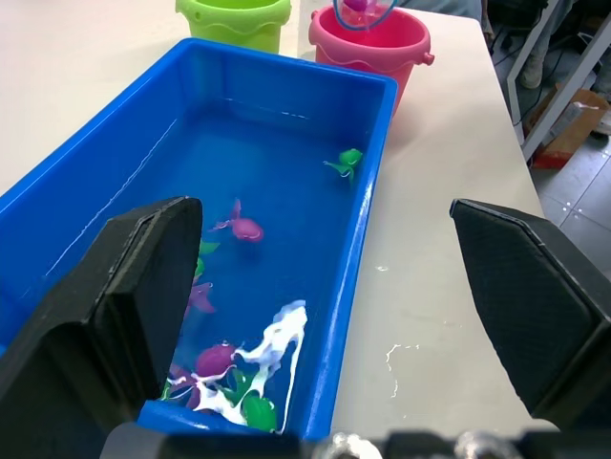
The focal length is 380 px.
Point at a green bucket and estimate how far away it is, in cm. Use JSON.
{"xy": [241, 23], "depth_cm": 36.9}
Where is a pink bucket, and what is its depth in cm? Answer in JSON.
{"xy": [387, 50], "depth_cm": 33.6}
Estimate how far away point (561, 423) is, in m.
0.064
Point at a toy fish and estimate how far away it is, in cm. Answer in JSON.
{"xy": [350, 157], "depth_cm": 32.9}
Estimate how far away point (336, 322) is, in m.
0.169
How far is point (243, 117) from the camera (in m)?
0.369
